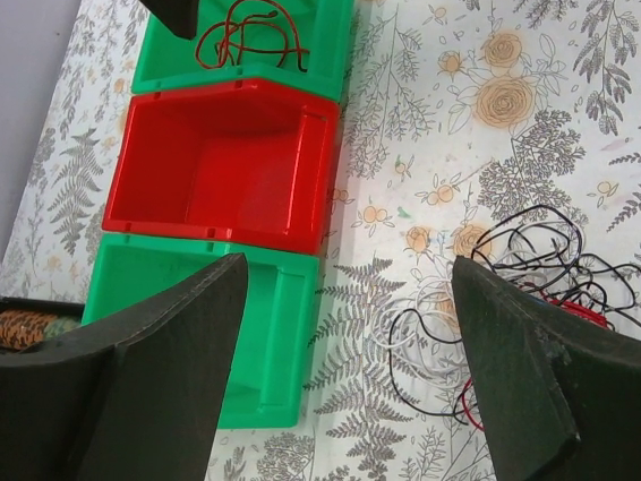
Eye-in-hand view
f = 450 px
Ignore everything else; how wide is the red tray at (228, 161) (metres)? Width-wise, the red tray at (228, 161) comes in at 0.118 metres.
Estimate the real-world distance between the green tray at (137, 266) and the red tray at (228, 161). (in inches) In the real scene, the green tray at (137, 266) and the red tray at (228, 161) are separated by 4.9 inches, point to point.
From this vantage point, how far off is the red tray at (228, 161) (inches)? The depth of the red tray at (228, 161) is 16.6 inches.
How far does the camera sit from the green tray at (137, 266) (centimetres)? From where the picture was taken, the green tray at (137, 266) is about 38.2 centimetres away.
